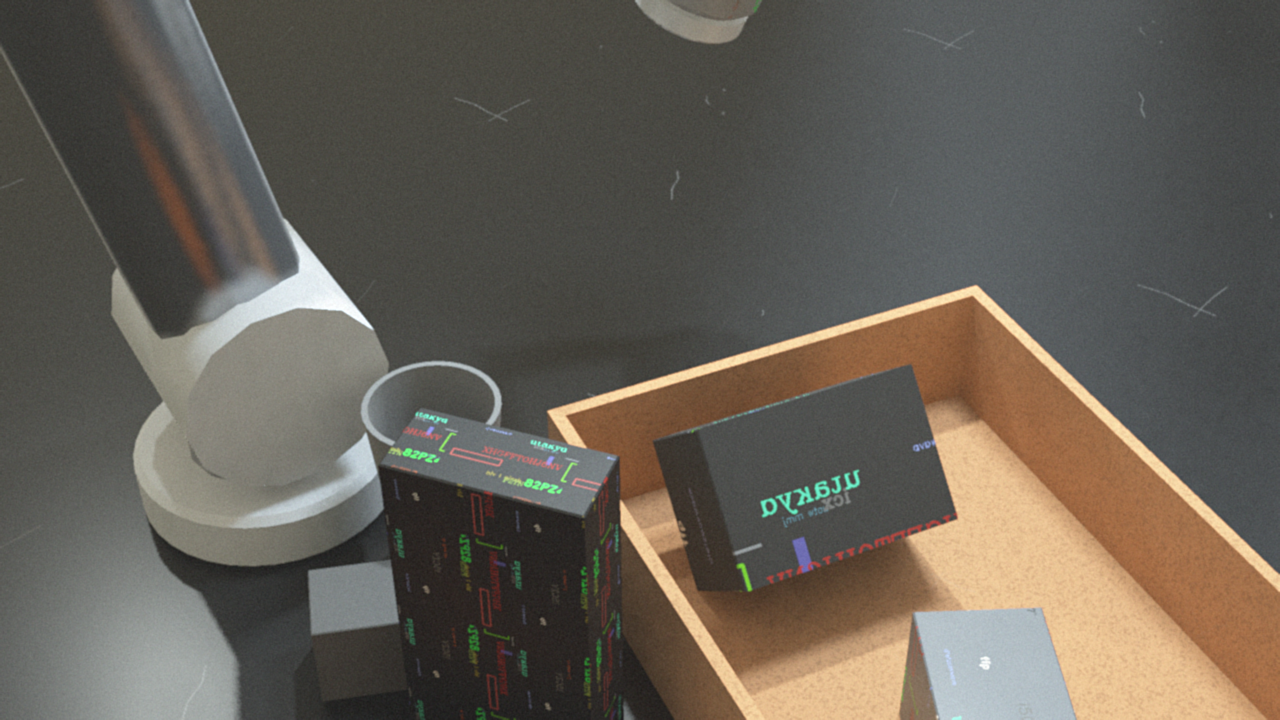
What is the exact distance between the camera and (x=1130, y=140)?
1231 mm

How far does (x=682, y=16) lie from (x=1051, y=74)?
0.497 m

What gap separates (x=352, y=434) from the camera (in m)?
0.886

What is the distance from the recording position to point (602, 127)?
1249 millimetres

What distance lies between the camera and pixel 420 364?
0.870m

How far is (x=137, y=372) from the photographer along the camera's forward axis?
3.372 ft

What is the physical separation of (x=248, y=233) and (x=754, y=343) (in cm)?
35.0

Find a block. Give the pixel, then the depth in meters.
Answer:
[356, 630], 0.802 meters

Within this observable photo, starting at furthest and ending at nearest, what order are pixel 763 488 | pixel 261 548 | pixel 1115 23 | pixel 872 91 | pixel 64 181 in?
pixel 1115 23
pixel 872 91
pixel 64 181
pixel 261 548
pixel 763 488

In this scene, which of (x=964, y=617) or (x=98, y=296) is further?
(x=98, y=296)

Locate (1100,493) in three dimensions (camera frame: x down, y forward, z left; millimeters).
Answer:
(69, 893, -239)

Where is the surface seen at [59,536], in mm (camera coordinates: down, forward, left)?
(94, 918, 310)

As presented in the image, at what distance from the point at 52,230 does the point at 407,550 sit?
53.2 centimetres

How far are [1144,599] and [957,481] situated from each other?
0.398 feet

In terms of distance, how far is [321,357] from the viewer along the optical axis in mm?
848

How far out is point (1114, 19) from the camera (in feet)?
4.518

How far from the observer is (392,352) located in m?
1.042
